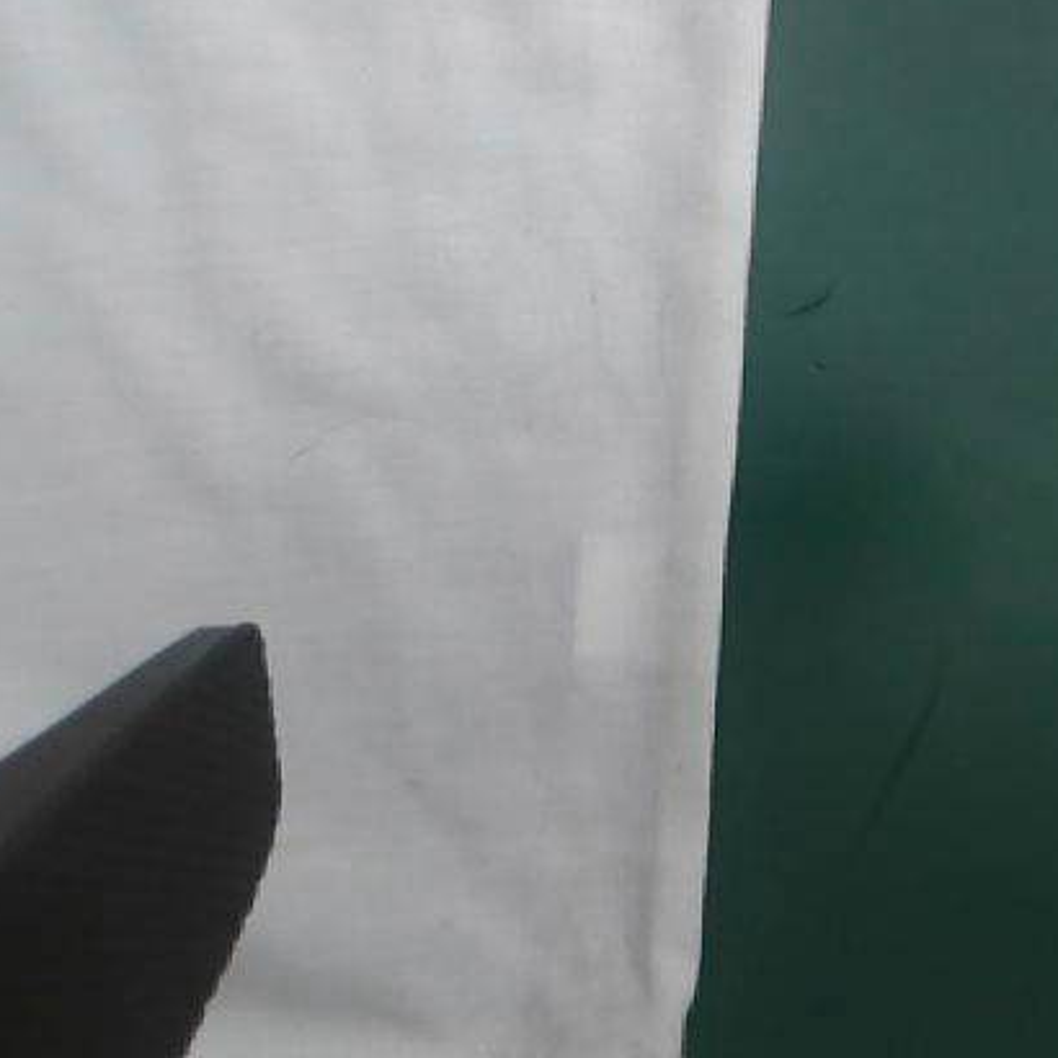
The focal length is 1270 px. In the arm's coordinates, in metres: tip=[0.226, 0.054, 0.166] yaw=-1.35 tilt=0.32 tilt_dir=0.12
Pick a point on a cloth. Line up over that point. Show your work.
Cloth: pixel (305, 156)
Spot straight below the gripper: (667, 553)
Gap right in the image ≈ -0.058 m
Gap up in the image ≈ 0.062 m
Image right, in the arm's axes = (cos(yaw), sin(yaw)) = (cos(-1.35), sin(-1.35)) = (0.219, -0.976)
Image up, in the arm's axes = (-sin(yaw), cos(yaw)) = (0.976, 0.219)
Move = gap right × image right + gap up × image up = -0.058 × (0.219, -0.976) + 0.062 × (0.976, 0.219) = (0.048, 0.070) m
Target = tip + move = (0.226, 0.054) + (0.048, 0.070) = (0.274, 0.124) m
Distance to move = √(0.048² + 0.070²) = 0.085 m
Lined up before the move (within 0.02 m)? 0.085 ≥ 0.02, so no
